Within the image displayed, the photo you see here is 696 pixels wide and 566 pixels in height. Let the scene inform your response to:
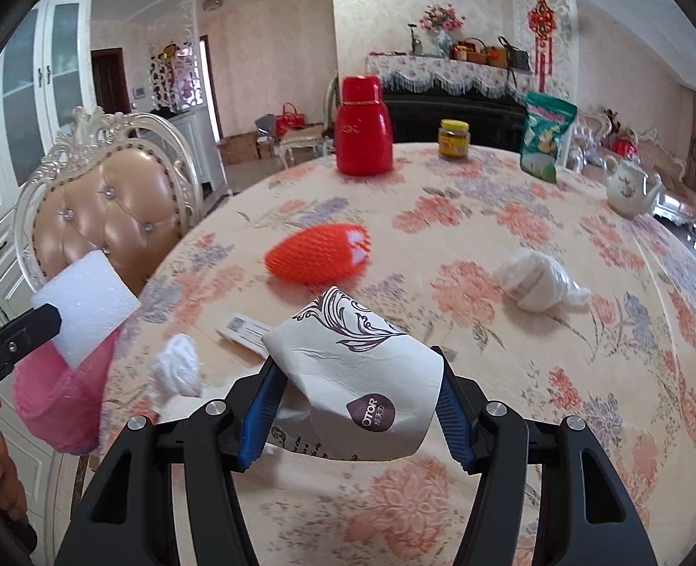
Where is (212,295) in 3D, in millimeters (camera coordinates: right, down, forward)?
(-176, 17, 340)

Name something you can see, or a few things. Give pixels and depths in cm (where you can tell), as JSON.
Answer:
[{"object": "table", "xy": [537, 393], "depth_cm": 20.4}, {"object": "crushed white paper pack", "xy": [354, 384], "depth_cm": 8.4}, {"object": "green snack bag", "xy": [544, 136], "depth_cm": 53.6}, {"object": "white teapot", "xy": [630, 191]}, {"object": "red flask", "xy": [364, 127], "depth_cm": 54.5}, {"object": "small printed slip", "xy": [243, 329], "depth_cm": 27.3}]

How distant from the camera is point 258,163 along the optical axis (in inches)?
136.77

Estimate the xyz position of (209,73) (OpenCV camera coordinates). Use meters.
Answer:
(-2.004, -2.987, 2.860)

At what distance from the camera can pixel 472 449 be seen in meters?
0.059

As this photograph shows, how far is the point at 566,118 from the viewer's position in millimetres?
468

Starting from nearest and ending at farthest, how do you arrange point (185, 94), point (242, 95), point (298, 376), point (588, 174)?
point (298, 376), point (588, 174), point (185, 94), point (242, 95)

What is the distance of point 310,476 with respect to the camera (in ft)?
0.578

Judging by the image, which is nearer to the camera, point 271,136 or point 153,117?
point 153,117

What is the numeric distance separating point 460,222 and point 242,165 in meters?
3.875

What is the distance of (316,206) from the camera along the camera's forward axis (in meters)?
0.506

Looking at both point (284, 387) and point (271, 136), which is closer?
point (284, 387)

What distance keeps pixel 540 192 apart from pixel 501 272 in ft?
1.393

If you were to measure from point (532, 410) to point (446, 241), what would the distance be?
0.883ft

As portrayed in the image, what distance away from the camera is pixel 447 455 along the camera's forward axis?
17.9cm

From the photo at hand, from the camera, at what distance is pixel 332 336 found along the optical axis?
93 millimetres

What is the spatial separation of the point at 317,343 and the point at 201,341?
249mm

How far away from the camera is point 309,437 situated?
0.092 metres
